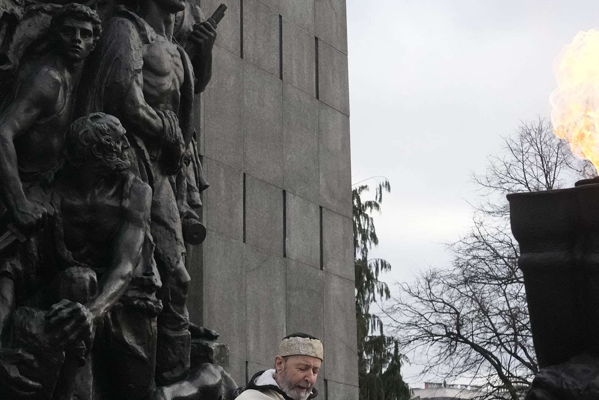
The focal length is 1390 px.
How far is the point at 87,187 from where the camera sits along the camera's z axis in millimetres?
10619

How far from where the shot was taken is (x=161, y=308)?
10.7 metres

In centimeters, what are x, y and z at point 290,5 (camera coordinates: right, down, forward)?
(-10, -212, 1536)

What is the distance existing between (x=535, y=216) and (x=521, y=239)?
0.09m

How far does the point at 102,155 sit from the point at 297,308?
14.5ft

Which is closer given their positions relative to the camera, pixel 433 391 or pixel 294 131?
pixel 294 131

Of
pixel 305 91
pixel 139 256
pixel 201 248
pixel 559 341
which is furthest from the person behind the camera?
pixel 305 91

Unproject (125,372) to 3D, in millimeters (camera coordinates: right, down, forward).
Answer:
(-1329, 1316, 10504)

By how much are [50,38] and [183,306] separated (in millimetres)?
2415

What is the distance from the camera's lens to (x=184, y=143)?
11896 mm

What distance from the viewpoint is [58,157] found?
10.8 metres

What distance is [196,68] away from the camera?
12765 millimetres

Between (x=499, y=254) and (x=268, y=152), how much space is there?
656 inches

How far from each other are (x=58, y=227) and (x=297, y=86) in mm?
5236

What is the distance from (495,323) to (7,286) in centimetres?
2172

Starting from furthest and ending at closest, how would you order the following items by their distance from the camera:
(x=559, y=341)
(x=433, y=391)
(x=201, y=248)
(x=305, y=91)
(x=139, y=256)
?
(x=433, y=391) > (x=305, y=91) > (x=201, y=248) > (x=139, y=256) > (x=559, y=341)

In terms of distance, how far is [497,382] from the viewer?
1234 inches

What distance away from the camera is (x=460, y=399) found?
110 ft

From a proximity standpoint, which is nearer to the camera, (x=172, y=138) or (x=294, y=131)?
(x=172, y=138)

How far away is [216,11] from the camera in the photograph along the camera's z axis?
1298cm

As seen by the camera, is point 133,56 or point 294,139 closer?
point 133,56

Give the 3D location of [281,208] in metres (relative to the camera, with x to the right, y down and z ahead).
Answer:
(-0.19, 0.09, 14.44)

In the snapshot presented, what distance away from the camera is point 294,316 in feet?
47.1
